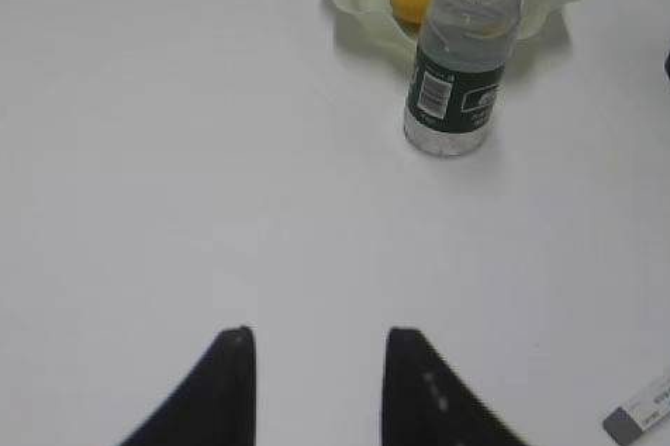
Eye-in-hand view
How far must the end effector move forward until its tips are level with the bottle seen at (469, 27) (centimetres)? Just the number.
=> 32.0
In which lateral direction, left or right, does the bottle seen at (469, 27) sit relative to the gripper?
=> right
